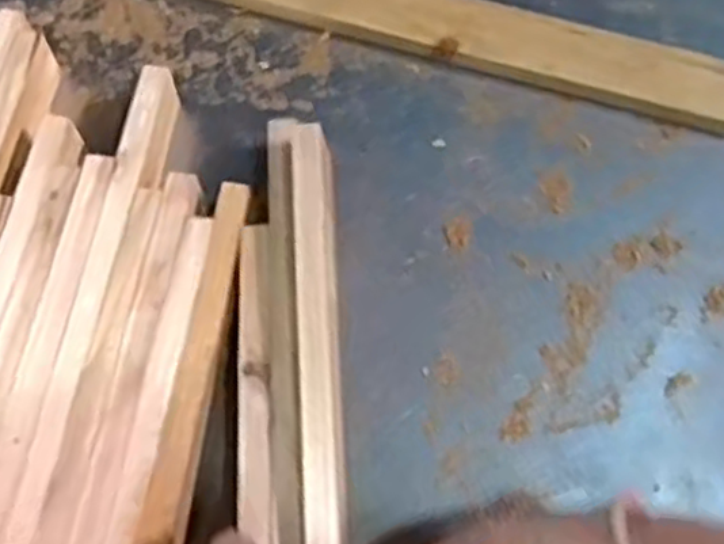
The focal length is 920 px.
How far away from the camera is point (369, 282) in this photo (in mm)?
604

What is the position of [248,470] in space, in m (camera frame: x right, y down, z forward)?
(-0.062, 0.109, 0.519)

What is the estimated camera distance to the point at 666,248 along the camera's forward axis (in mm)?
615

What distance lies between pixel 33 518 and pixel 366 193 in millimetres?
286

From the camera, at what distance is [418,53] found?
25.84 inches

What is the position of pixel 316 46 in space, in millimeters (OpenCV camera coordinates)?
(-34, -168, 671)

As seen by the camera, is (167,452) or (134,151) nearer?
(167,452)

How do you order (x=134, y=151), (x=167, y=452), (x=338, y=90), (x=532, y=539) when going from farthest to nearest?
(x=338, y=90), (x=134, y=151), (x=167, y=452), (x=532, y=539)

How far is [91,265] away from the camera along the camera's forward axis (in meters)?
0.566

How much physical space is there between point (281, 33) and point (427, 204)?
0.579 feet

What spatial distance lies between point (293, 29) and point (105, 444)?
0.329 meters

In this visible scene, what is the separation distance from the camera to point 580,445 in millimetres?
572

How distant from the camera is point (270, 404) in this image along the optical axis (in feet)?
1.744

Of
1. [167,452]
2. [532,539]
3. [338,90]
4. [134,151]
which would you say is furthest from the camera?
[338,90]

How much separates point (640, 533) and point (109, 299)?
0.328 m

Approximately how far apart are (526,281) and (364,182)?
13.0cm

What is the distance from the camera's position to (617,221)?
62.1 centimetres

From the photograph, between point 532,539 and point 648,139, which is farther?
point 648,139

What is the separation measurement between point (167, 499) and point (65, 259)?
0.160 meters

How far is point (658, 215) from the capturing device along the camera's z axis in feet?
2.042

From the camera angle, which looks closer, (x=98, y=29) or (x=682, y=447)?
(x=682, y=447)

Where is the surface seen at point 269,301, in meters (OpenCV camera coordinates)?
(-0.055, 0.017, 0.550)

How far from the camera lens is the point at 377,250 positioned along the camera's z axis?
2.013ft
